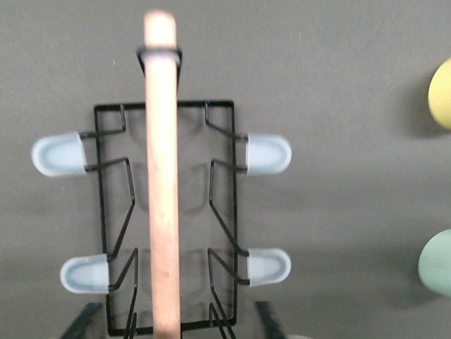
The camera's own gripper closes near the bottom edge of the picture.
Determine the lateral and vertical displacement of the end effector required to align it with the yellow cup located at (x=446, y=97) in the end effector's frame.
253 mm to the right, 155 mm up.
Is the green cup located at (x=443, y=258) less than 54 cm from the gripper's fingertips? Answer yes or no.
Yes.
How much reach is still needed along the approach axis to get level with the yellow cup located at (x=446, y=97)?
169 mm.
